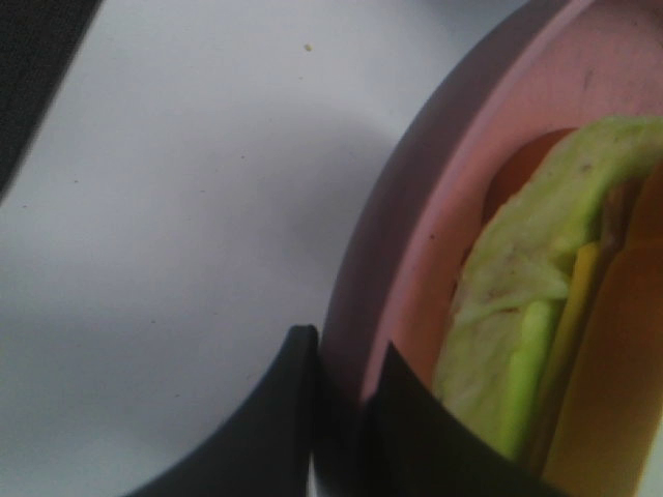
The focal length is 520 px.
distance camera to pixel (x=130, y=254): 24.0 cm
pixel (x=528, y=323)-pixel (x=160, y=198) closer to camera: Pixel (x=528, y=323)
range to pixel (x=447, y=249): 12.6 cm
